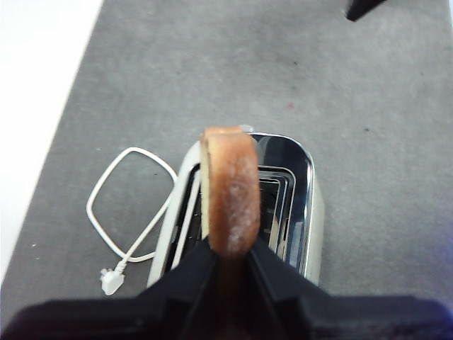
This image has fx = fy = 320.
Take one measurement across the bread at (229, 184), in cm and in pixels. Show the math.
Actual size ≈ 4.5 cm
Endpoints: (228, 126), (231, 258)
Size in the image = √((231 - 228)² + (258 - 126)²) = 132 px
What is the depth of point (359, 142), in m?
0.50
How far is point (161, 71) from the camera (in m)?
0.69
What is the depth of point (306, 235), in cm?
30.4
